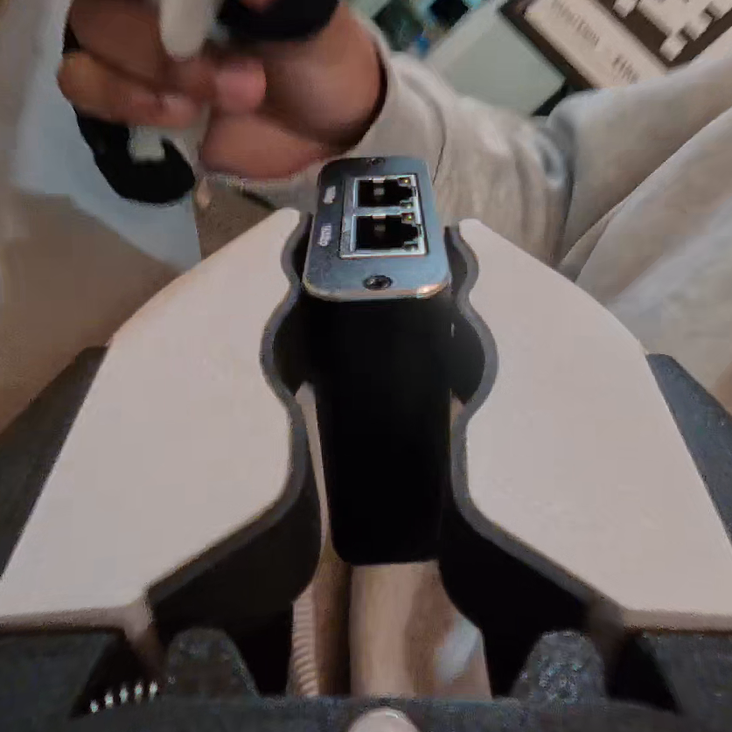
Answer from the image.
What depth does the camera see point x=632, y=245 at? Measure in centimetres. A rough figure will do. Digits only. 33
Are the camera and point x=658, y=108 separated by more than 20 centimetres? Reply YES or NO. YES
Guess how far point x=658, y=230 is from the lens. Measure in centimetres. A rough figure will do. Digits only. 33
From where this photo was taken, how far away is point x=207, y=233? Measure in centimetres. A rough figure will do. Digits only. 30
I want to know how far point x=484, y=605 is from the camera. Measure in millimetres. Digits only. 78
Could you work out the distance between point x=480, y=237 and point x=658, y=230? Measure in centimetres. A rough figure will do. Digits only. 25
